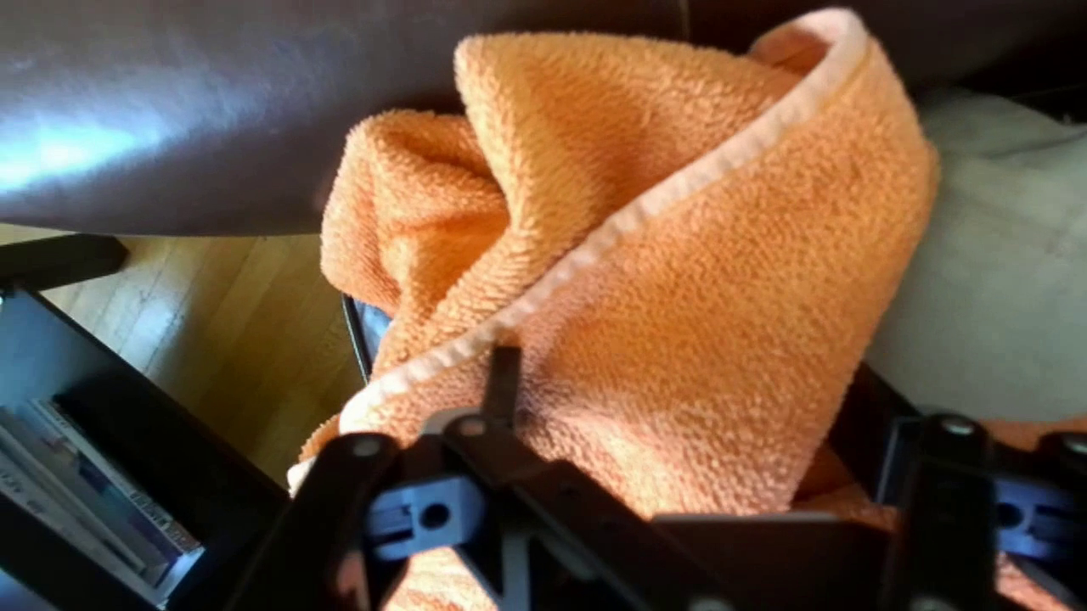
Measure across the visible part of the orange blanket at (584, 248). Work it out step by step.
True size ≈ 17.5 cm
Opposite edges: (323, 227), (900, 275)
Size in pixels = sqrt((900 - 323)^2 + (275 - 227)^2) = 579 px
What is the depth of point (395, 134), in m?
0.187
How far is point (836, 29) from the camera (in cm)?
15.4
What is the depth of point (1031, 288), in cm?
17.2
